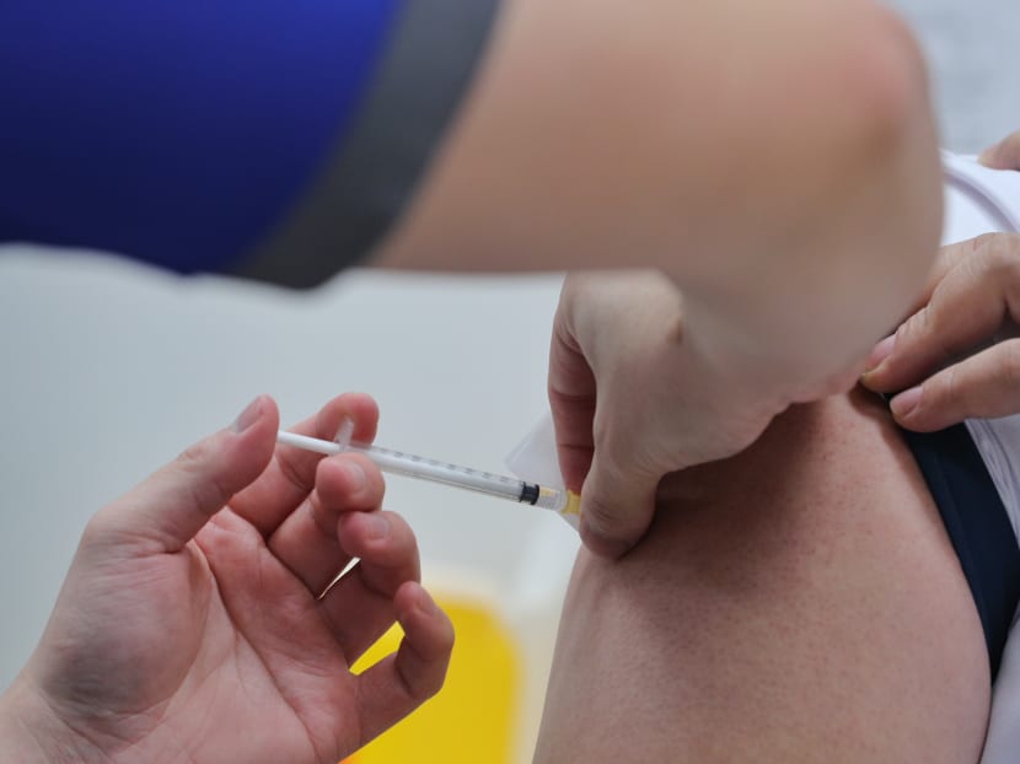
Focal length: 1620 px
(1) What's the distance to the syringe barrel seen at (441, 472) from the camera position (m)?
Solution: 0.541 m
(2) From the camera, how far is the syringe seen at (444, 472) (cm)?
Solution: 54.1 cm
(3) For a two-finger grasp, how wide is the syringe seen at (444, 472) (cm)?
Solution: 0.7 cm
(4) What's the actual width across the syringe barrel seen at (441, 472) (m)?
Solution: 0.007 m
